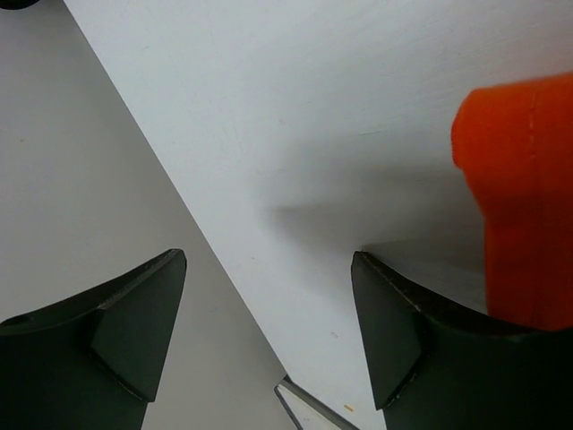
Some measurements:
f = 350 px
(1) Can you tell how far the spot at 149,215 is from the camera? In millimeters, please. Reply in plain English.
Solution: 314 millimeters, roughly.
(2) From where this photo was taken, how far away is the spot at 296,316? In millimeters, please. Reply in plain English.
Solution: It's 245 millimeters away.
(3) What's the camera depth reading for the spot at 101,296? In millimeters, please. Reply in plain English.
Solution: I'd say 92 millimeters.
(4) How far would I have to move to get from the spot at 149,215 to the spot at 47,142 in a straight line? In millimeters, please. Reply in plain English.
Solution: 95 millimeters or so.
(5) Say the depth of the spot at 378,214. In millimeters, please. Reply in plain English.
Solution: Around 126 millimeters.
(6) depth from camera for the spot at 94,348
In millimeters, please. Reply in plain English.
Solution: The spot at 94,348 sits about 79 millimeters away.
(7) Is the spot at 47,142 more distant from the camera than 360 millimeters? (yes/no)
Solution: no
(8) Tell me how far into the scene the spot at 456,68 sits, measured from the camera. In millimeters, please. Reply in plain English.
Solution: About 80 millimeters.
